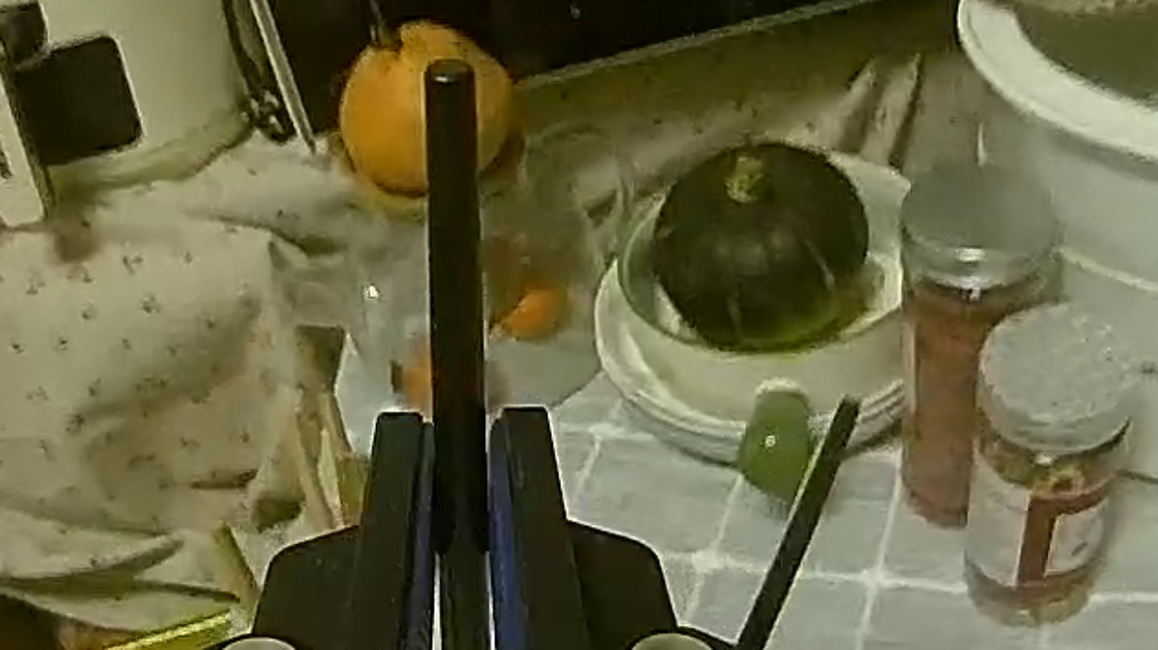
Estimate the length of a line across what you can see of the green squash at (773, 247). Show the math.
Physical size: about 9.8 cm
Edges: (649, 247), (867, 247)
Size in the image = 867 - 649 = 218 px
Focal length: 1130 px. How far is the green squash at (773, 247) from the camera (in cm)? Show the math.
Distance from the camera = focal length * physical size / size in the image = 1130 * 9.8 / 218 = 50.8 cm
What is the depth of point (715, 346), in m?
0.452
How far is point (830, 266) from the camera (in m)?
0.469
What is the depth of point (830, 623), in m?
0.402
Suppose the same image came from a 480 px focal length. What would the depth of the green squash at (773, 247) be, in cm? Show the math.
Distance from the camera = focal length * physical size / size in the image = 480 * 9.8 / 218 = 21.6 cm
